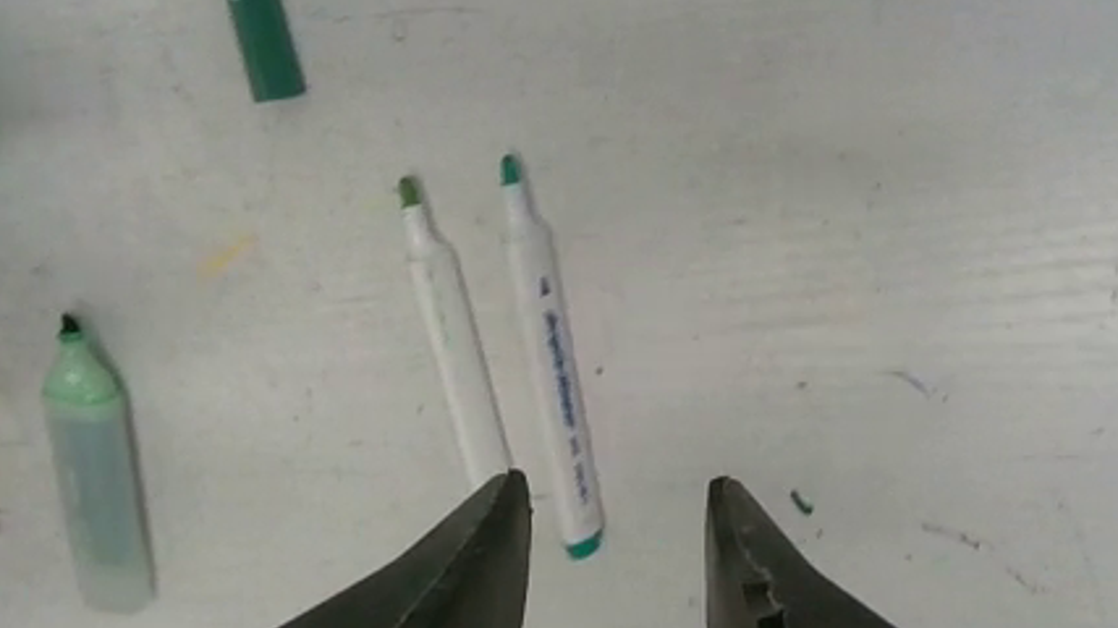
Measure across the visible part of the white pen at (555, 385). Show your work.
Real size ≈ 11.3 cm
Edge pixels: (512, 154), (588, 555)
Size in pixels = √((588 - 512)² + (555 - 154)²) = 408 px
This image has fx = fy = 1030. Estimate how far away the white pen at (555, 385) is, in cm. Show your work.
Distance from the camera = focal length · real size / size in pixels = 1030 · 11.3 / 408 = 28.5 cm
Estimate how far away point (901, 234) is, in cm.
24.3
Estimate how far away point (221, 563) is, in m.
0.332
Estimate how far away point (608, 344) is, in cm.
27.1
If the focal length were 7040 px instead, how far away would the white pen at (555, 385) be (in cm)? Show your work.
Distance from the camera = focal length · real size / size in pixels = 7040 · 11.3 / 408 = 195.0 cm
